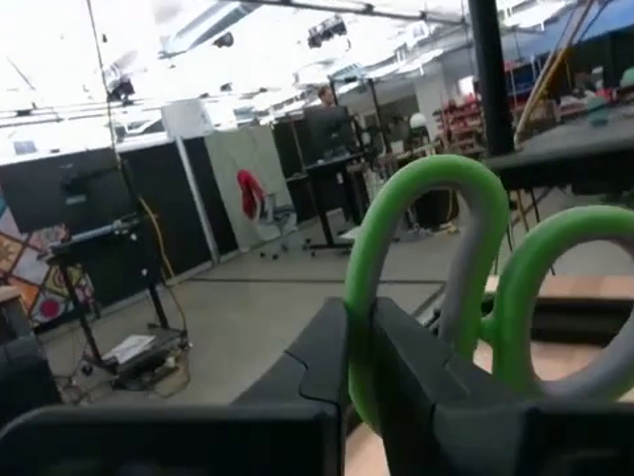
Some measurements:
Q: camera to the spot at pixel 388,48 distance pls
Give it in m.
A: 4.627 m
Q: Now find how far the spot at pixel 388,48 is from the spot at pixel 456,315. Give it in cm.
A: 503.2 cm
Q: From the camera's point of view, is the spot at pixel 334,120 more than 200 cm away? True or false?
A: true
